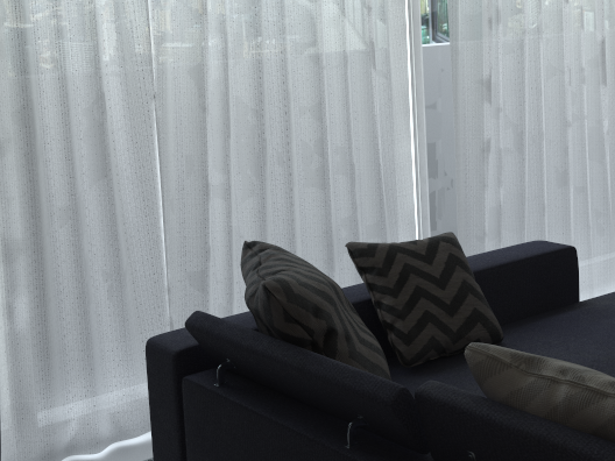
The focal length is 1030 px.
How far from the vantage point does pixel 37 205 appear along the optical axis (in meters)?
3.09

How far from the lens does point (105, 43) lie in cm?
321

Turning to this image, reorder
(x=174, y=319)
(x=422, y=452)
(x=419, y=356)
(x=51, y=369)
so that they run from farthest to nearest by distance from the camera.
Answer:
(x=174, y=319) → (x=51, y=369) → (x=419, y=356) → (x=422, y=452)

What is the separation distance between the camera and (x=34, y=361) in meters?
3.20

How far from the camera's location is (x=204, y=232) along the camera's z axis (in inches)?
136

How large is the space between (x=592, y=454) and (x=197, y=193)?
196 cm

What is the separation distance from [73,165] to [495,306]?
1443 mm

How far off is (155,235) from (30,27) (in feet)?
2.56

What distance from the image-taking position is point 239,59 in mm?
3517

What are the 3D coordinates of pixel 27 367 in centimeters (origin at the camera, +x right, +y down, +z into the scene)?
(-86, 42, 321)

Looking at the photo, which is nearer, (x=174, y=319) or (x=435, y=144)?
(x=174, y=319)

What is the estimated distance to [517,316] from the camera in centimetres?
352

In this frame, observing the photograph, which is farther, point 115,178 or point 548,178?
point 548,178

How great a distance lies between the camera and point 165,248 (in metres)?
3.41

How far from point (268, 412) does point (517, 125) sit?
225 centimetres

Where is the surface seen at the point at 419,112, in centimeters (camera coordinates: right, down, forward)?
(45, -48, 412)

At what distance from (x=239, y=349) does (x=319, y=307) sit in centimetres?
22

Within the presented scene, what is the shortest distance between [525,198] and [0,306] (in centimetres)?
222

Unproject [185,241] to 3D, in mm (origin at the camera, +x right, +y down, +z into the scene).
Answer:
(-410, 35, 3478)

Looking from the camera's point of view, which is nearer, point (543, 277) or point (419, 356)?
point (419, 356)

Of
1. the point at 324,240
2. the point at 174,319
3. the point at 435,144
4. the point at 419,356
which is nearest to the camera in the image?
the point at 419,356

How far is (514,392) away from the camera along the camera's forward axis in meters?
1.93

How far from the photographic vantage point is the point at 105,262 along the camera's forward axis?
3289 millimetres
